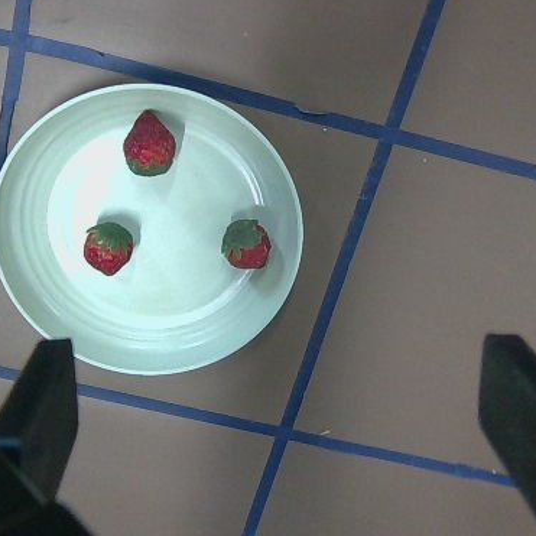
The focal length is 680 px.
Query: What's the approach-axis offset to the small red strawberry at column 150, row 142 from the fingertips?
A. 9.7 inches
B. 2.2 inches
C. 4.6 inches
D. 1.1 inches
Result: A. 9.7 inches
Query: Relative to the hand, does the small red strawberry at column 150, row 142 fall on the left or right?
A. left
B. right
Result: A. left
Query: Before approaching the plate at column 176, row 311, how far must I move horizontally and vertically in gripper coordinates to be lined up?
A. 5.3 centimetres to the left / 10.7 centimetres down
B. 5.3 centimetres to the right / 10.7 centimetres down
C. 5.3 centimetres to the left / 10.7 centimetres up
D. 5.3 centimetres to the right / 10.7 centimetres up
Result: A. 5.3 centimetres to the left / 10.7 centimetres down
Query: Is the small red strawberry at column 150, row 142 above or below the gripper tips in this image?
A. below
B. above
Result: B. above
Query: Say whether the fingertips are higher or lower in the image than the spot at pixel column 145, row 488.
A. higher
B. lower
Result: A. higher
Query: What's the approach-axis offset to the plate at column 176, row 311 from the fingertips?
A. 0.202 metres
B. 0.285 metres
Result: B. 0.285 metres
